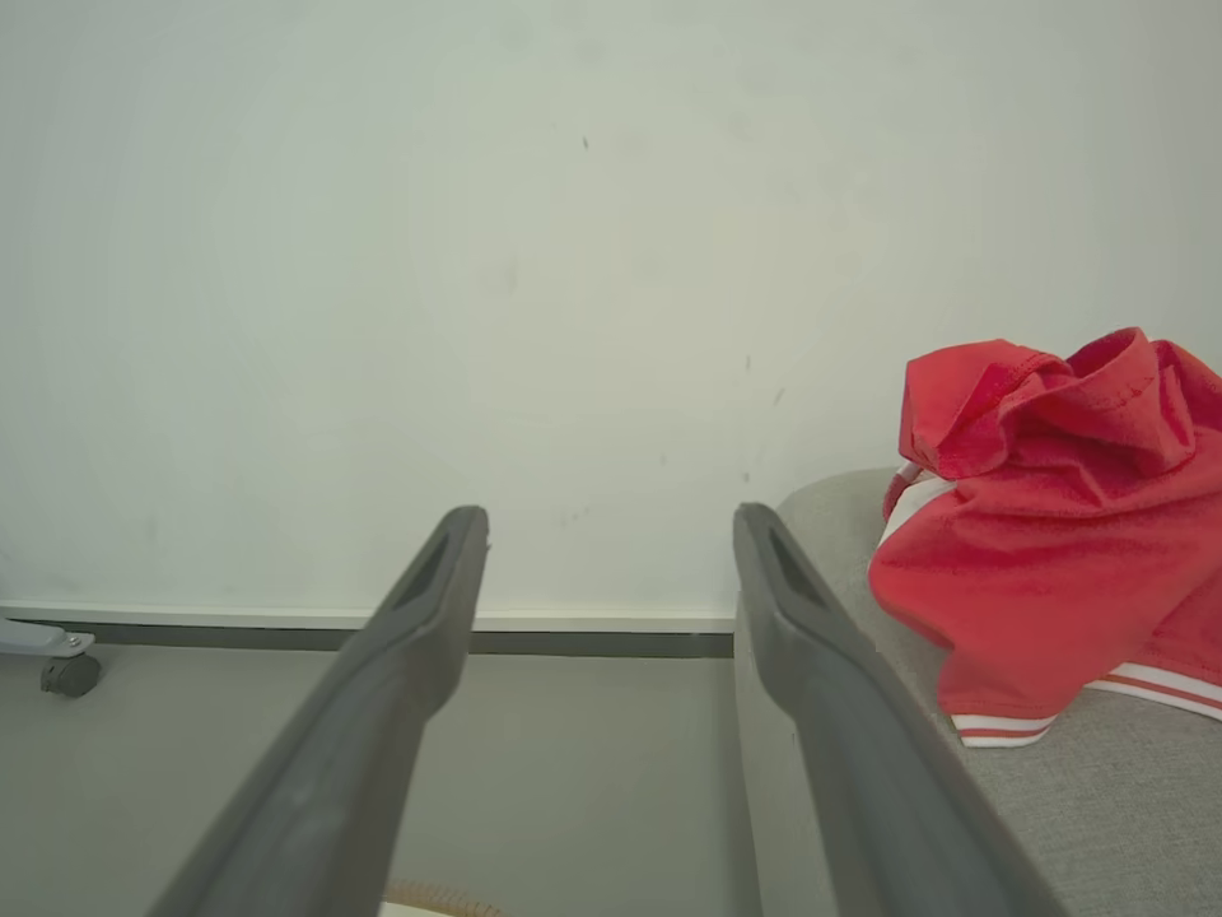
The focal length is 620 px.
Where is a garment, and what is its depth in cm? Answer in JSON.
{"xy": [1109, 555], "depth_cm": 26.1}
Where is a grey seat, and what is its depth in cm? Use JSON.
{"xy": [1176, 817], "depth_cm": 22.0}
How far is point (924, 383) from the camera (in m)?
0.337
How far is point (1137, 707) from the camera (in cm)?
26.4
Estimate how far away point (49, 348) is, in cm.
67.3
